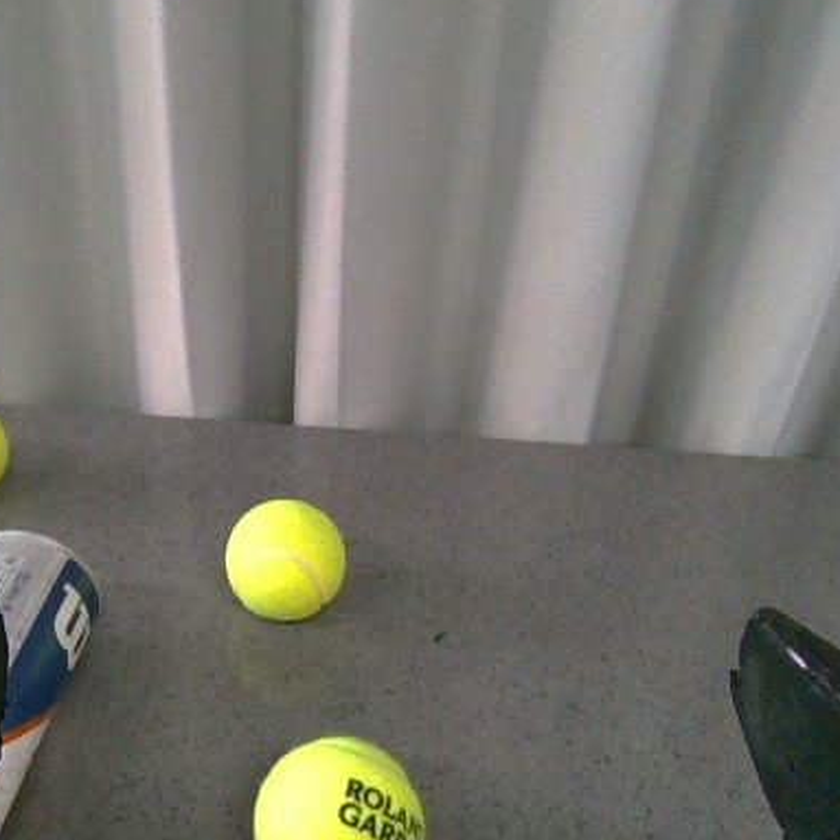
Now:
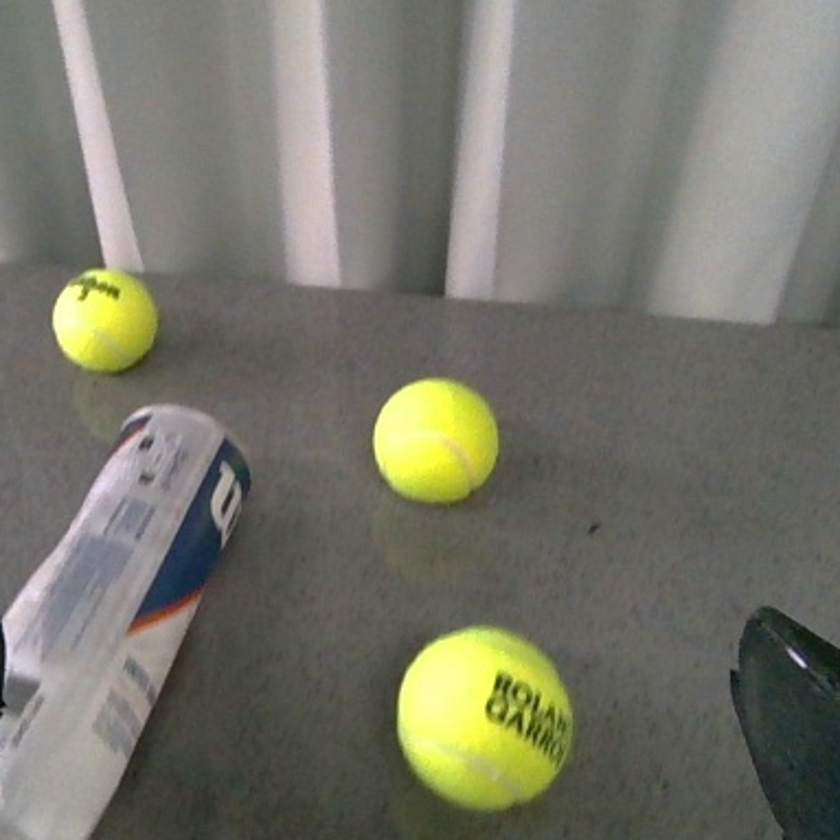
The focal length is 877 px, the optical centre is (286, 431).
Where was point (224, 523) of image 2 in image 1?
[70, 645]
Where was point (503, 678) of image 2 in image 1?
[354, 782]
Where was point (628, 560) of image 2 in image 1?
[472, 666]
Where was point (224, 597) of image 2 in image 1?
[74, 726]
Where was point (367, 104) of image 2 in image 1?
[213, 245]
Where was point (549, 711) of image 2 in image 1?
[400, 814]
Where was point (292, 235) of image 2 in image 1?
[144, 367]
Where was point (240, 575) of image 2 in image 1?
[92, 703]
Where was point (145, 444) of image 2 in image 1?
out of view
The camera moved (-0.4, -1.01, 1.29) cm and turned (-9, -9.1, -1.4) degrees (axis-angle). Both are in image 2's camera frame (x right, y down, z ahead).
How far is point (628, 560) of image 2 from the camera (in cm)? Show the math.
Same point in image 1: (472, 666)
Lens distortion: small
Corrected for the turn = (472, 666) rotated by (9, 9.1, 1.4) degrees = (612, 537)
Shift in y = 537 − 560 = -23 px
Pixels from centre = 537 − 431 = 106 px
Depth = (focal length × move down − pixels from centre × move ahead) ÷ shift = (877 × (-1.01) − 106 × 1.29) ÷ (-23) = (-885.77 − 136.74) ÷ (-23) = -1022.51 ÷ (-23) = 44.5 cm
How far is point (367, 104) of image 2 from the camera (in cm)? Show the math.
Same point in image 1: (213, 245)
Lens distortion: small
Corrected for the turn = (213, 245) rotated by (9, 9.1, 1.4) degrees = (359, 95)
Shift in y = 95 − 104 = -9 px, too small to triangulate
Depth ≈ 59.0 cm
